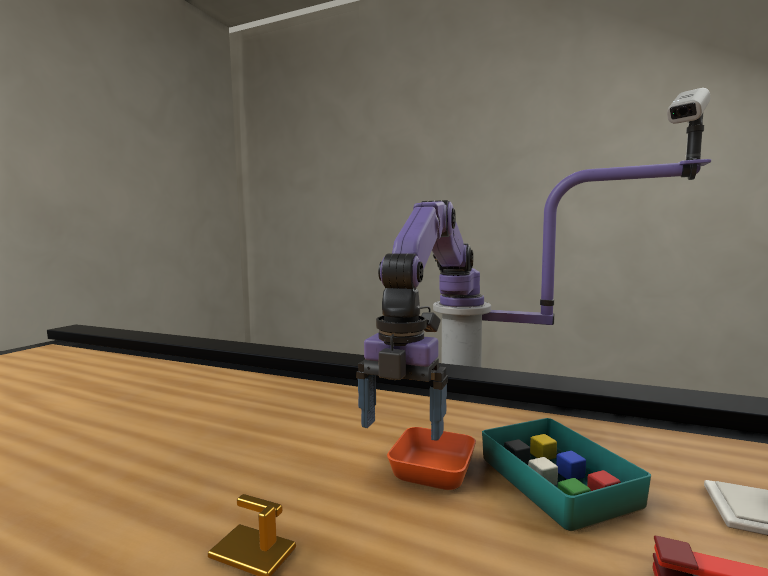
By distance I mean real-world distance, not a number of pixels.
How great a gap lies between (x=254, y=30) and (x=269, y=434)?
14.584 ft

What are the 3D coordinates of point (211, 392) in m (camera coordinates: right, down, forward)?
(-0.381, 0.231, 0.936)

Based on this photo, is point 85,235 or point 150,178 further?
point 150,178

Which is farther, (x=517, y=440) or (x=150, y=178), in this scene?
(x=150, y=178)

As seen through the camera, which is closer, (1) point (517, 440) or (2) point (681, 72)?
(1) point (517, 440)

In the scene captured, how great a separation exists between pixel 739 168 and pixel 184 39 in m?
4.30

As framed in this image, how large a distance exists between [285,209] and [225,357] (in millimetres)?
3212

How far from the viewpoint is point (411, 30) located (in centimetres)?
349.8

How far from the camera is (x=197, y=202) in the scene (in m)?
3.77

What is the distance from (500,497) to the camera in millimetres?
548

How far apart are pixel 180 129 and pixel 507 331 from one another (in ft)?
10.55

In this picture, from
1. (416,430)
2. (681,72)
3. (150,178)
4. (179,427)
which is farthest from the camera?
(150,178)

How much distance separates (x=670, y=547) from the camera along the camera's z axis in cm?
40.8

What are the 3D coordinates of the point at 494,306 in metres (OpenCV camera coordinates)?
(0.910, 0.152, 3.493)

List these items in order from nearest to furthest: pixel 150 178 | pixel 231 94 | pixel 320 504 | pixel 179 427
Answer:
1. pixel 320 504
2. pixel 179 427
3. pixel 150 178
4. pixel 231 94

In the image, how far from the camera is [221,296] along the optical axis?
13.387ft

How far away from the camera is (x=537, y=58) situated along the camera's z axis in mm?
3161

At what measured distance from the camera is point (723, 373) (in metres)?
2.94

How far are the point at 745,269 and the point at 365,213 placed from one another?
2.83 metres

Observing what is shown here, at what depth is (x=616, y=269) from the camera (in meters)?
3.12

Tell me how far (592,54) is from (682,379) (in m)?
2.41

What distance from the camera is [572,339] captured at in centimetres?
328.9

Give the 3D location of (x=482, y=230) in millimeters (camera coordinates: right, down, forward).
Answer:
(804, -469, 3460)
